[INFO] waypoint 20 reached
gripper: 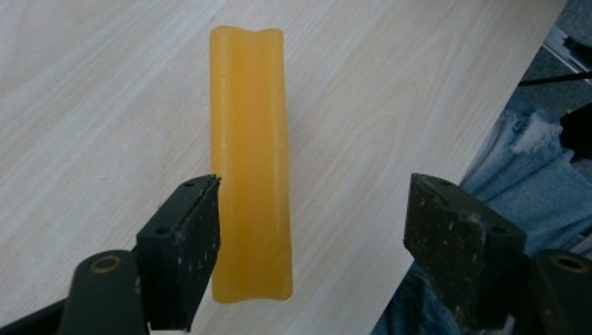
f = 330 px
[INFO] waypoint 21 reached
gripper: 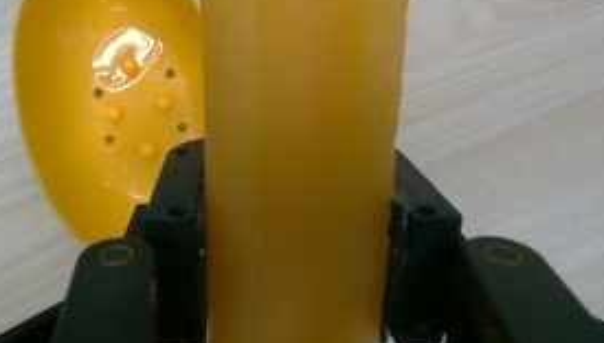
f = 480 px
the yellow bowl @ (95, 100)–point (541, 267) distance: 7.0 in
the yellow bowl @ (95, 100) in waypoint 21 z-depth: 7.6 in
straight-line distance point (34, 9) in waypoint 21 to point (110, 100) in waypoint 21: 1.9 in
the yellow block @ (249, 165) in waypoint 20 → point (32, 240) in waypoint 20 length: 5.0 in
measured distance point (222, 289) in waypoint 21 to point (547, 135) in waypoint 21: 9.3 in
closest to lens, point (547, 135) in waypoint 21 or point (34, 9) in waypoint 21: Point (34, 9) in waypoint 21
